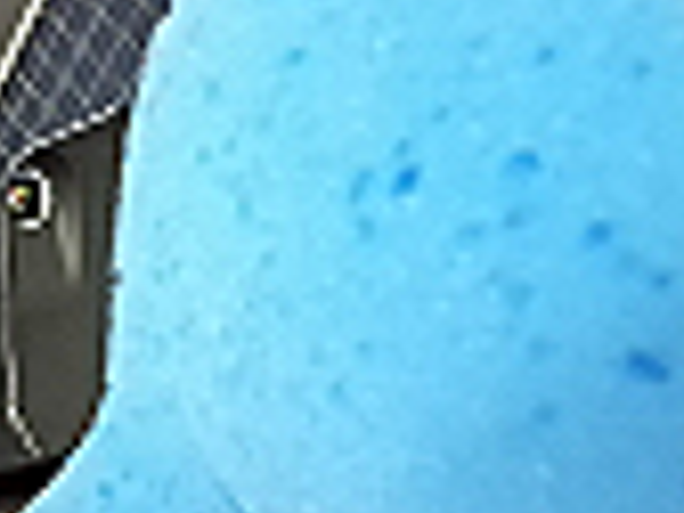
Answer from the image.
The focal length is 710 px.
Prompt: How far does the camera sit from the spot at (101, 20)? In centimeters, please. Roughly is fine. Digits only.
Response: 99

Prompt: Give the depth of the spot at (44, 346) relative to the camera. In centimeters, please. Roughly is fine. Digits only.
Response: 65

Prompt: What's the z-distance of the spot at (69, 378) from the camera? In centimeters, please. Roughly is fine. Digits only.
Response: 63

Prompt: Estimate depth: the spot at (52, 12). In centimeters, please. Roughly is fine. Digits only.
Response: 103

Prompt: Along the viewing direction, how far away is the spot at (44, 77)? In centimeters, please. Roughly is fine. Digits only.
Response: 104

